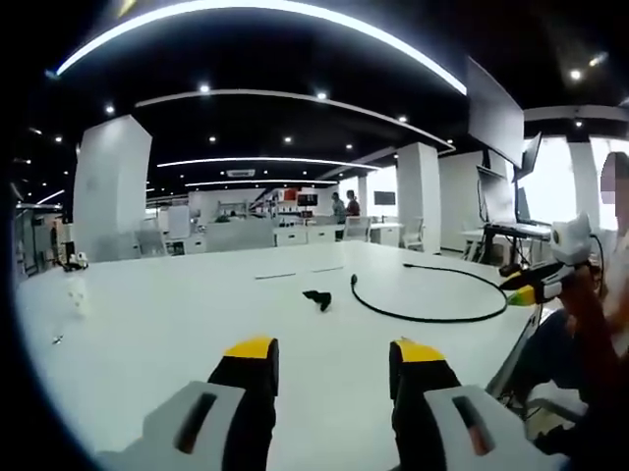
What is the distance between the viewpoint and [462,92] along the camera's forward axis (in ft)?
5.430

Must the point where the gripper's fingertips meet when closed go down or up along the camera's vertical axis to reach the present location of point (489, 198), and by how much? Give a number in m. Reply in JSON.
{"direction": "up", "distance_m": 0.225}

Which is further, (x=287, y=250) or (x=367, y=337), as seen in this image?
(x=287, y=250)

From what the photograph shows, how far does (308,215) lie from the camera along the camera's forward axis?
5760 millimetres

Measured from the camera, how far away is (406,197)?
4.489 m

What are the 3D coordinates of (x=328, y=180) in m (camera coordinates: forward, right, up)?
(6.315, 0.005, 1.935)

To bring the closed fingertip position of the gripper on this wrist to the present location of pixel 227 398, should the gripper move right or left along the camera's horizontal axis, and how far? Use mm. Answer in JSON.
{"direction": "left", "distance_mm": 32}

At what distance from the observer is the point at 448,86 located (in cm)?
197.5

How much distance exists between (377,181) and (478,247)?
5053 millimetres

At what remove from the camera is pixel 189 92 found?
1704mm

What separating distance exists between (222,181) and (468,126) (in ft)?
20.570

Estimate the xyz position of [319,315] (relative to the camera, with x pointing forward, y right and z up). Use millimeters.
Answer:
(363, -16, -135)

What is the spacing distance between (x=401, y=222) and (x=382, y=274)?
173.59 inches

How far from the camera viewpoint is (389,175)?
6169 mm

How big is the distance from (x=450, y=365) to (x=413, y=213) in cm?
456.2

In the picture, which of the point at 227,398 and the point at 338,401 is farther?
the point at 338,401

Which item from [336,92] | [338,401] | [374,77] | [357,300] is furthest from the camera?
[336,92]

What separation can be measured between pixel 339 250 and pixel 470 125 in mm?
823

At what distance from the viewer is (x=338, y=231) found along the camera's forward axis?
313.4cm

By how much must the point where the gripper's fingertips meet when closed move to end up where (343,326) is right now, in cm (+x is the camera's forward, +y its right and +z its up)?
(19.8, 2.7, -8.9)

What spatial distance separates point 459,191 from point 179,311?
18.776 ft

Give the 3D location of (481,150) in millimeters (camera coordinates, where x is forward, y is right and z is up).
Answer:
(3699, 3732, 2236)

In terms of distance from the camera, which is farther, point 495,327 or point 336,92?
point 336,92

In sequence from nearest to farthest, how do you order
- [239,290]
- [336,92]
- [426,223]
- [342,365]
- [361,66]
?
[342,365], [239,290], [361,66], [336,92], [426,223]

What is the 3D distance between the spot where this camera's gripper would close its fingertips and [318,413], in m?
0.115

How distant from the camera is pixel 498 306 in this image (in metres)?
0.304

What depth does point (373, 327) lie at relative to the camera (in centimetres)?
31.3
